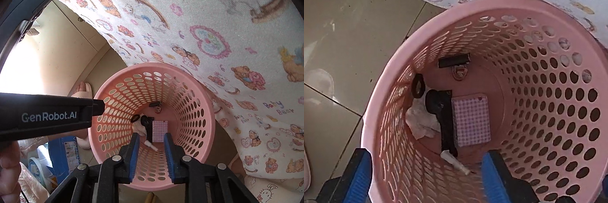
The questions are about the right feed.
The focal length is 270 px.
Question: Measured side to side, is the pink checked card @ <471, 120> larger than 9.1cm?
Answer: No

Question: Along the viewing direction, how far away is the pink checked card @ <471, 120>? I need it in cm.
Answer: 39.7cm

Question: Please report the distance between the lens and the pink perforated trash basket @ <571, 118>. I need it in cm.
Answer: 27.8cm

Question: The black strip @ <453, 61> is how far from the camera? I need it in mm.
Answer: 393mm

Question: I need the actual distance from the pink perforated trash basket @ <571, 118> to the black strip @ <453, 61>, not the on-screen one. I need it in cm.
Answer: 18.7cm

